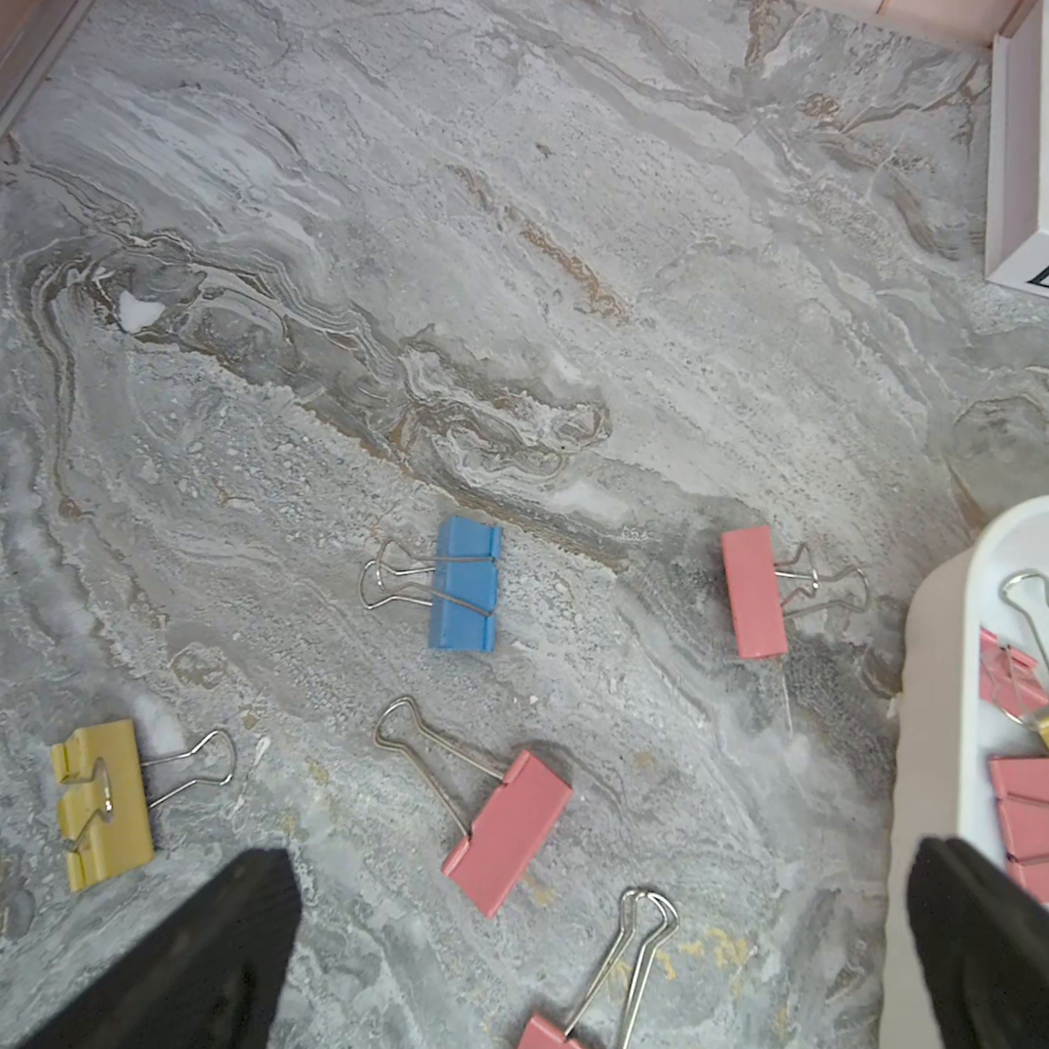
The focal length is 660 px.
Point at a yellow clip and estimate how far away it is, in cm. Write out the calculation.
Pixel: (103, 812)
Opposite edges: (57, 812), (146, 798)
Span in pixels = sqrt((146 - 57)^2 + (812 - 798)^2) = 90 px
Physical span ≈ 3.3 cm
Distance from the camera = focal length * physical span / span in pixels = 660 * 3.3 / 90 = 24.2 cm
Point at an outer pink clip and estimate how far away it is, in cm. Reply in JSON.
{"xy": [518, 815], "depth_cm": 24.7}
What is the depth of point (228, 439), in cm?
29.0
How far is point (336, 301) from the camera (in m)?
0.31
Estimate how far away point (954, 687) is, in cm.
22.9
